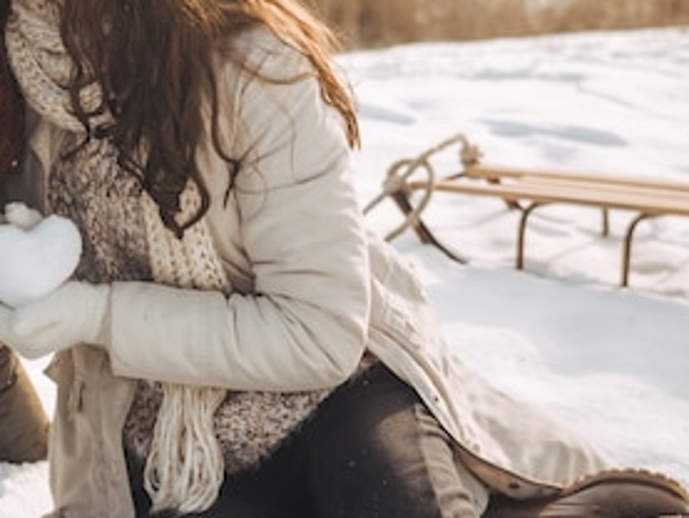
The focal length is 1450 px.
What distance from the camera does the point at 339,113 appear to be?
2468mm

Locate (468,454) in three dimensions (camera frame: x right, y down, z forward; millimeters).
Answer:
(207, 329, 2504)

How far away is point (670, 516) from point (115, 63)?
3.84ft

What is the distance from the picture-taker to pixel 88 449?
2464mm

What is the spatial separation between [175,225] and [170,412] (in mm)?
315

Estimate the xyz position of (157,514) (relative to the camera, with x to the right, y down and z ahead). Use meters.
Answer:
(-0.31, 0.43, 2.42)

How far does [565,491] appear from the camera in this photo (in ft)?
8.51

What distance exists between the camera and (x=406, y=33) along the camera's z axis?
7.62 meters

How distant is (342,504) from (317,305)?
12.4 inches

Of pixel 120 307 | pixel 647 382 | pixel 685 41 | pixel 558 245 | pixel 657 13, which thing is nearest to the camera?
pixel 120 307

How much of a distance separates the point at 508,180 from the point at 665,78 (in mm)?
1927

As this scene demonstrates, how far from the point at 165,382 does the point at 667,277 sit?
2.17m

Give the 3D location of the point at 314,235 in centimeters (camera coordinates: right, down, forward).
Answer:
(-5, -4, 231)

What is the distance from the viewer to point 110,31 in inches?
91.1

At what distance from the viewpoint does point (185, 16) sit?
2.32 metres

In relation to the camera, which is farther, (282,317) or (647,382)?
(647,382)

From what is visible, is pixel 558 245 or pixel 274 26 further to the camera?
pixel 558 245

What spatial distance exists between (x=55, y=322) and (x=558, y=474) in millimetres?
969

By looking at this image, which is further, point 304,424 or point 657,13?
point 657,13

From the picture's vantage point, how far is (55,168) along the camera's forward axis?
244cm

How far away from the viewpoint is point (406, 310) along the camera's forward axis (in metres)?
2.57

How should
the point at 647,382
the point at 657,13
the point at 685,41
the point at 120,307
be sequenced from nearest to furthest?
the point at 120,307
the point at 647,382
the point at 685,41
the point at 657,13

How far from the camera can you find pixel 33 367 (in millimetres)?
3729
